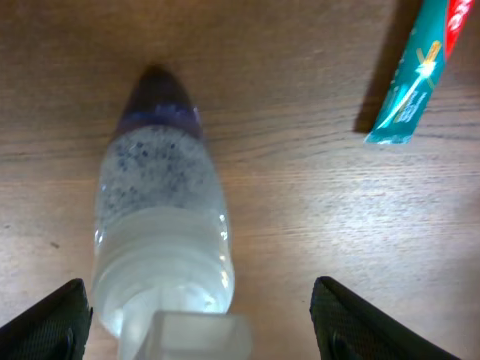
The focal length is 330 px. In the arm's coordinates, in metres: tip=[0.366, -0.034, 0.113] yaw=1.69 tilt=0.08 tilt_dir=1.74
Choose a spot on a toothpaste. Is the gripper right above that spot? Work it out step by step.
Toothpaste: at (441, 18)
Going straight down, the gripper lands at: (200, 295)
Error right in the image ≈ 0.133 m
Error up in the image ≈ 0.076 m
Image right, in the arm's axes = (cos(yaw), sin(yaw)) = (cos(1.69), sin(1.69)) = (-0.119, 0.993)
Image up, in the arm's axes = (-sin(yaw), cos(yaw)) = (-0.993, -0.119)
Move = error right * image right + error up * image up = 0.133 * (-0.119, 0.993) + 0.076 * (-0.993, -0.119) = (-0.091, 0.123) m
Goal = tip + move = (0.366, -0.034) + (-0.091, 0.123) = (0.275, 0.089) m
Length of the move = sqrt((-0.091)^2 + 0.123^2) = 0.153 m
Lined up (within 0.02 m)? 0.153 >= 0.02, so no
